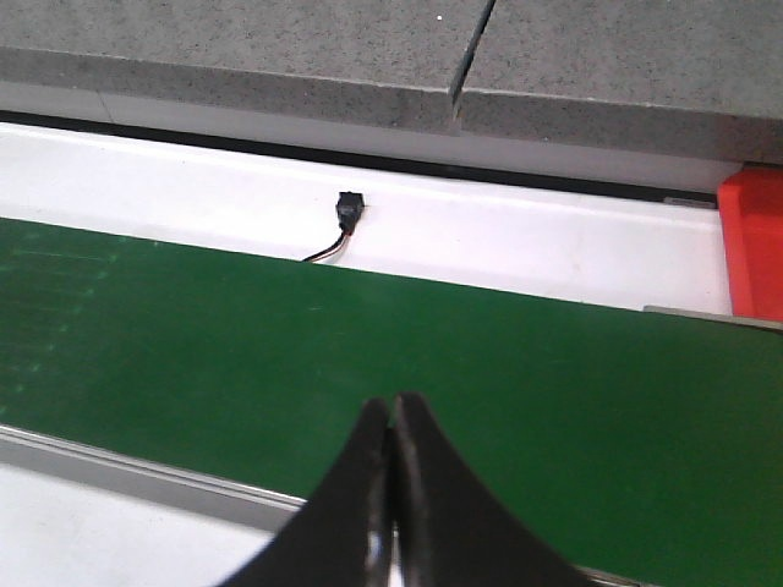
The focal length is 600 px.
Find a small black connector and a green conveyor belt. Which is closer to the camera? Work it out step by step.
Small black connector: at (351, 202), depth ≈ 50.7 cm
Green conveyor belt: at (624, 428), depth ≈ 30.4 cm
Comparison: 30.4 < 50.7
Closer to the camera: green conveyor belt
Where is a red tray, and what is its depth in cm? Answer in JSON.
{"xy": [751, 195], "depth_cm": 46.4}
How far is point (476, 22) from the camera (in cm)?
52.1
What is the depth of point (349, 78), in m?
0.483
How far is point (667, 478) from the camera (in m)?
0.287
